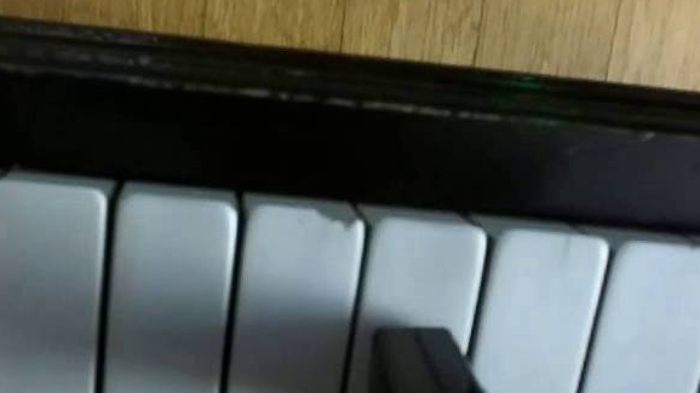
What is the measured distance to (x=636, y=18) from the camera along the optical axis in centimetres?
93.7

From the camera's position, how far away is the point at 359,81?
0.609ft

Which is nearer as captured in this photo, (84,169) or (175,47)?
(84,169)

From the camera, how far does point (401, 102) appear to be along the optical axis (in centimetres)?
18.1

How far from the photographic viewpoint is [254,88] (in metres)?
0.177

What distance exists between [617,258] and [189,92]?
8.7 centimetres

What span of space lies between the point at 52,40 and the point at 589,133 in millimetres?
113

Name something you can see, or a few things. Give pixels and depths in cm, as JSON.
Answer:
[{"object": "white key", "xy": [422, 276], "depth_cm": 16.7}]

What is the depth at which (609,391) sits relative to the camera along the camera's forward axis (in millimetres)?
176

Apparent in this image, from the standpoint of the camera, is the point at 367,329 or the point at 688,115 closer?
the point at 367,329

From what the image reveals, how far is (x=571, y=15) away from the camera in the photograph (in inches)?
36.43

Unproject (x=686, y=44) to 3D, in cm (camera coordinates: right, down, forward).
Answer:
(32.8, -14.8, 94.9)

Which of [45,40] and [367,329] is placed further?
[45,40]

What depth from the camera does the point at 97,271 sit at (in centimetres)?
15.7

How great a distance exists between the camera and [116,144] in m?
0.172

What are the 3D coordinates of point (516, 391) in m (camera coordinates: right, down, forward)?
(0.032, 0.038, 0.173)

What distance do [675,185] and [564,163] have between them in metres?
0.023

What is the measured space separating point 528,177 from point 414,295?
3.7cm
